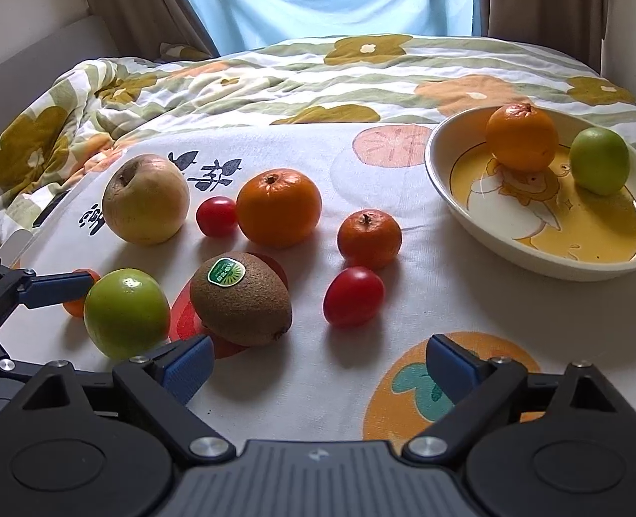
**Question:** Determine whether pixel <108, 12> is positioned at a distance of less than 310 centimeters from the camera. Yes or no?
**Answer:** Yes.

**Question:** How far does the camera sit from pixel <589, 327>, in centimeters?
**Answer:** Around 17.0 centimeters.

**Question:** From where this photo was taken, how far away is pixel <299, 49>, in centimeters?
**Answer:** Around 114.5 centimeters.

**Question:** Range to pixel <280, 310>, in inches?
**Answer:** Around 7.6 inches.

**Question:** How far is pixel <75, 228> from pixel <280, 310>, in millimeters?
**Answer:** Around 276 millimeters.

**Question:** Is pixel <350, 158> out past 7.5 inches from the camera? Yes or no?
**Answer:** Yes.

